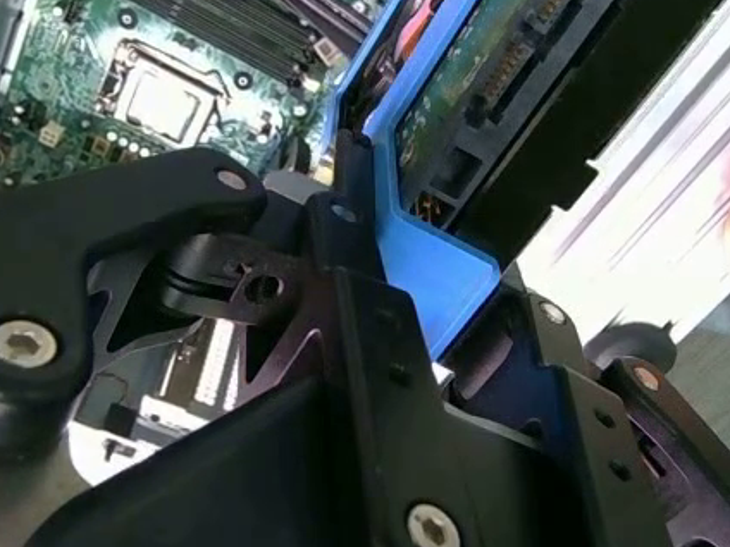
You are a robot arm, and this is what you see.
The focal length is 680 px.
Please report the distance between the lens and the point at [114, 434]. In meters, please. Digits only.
0.362

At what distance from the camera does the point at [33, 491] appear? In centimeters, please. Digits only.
6.7

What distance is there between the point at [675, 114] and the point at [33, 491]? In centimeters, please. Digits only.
46.8

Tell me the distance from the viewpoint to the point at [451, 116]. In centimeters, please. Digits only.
12.6

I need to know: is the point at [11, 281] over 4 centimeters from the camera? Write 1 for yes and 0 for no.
1

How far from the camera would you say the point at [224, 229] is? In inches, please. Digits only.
4.1

